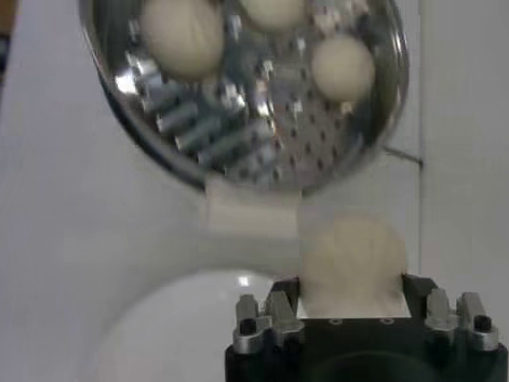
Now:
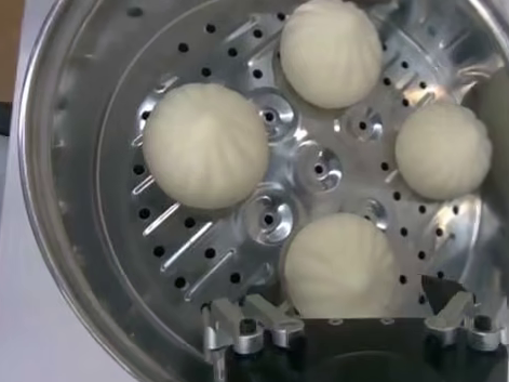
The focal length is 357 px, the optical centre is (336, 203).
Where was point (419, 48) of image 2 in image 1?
[336, 1]
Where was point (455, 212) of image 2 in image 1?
[347, 110]
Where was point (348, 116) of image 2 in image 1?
[282, 37]
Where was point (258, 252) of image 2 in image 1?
[211, 110]
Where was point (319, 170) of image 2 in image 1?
[258, 67]
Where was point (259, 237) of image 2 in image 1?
[212, 101]
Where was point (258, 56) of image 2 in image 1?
out of view
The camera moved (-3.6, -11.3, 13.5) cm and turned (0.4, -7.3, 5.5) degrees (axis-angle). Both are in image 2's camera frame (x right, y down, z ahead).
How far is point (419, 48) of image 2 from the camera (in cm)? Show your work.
Match in image 1: (336, 1)
Lens distortion: small
Corrected for the turn = (336, 1) rotated by (-0.4, 7.3, -5.5) degrees = (362, 2)
Disparity in x = 362 - 419 = -57 px
Pixels from centre = 362 - 336 = 26 px
Depth = (focal length * move right - pixels from centre * move ahead) / disparity = (357 * (-3.6) - 26 * 13.5) / (-57) = (-1285.2 - 351) / (-57) = -1636.2 / (-57) = 28.7 cm
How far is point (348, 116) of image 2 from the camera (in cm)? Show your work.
Match in image 1: (282, 37)
Lens distortion: small
Corrected for the turn = (282, 37) rotated by (-0.4, 7.3, -5.5) degrees = (313, 46)
Disparity in y = 46 - 116 = -70 px
Pixels from centre = 46 - 203 = -157 px
Depth = (focal length * move down - pixels from centre * move ahead) / disparity = (357 * (-11.3) - (-157) * 13.5) / (-70) = (-4034.1 - (-2119.5)) / (-70) = -1914.6 / (-70) = 27.4 cm
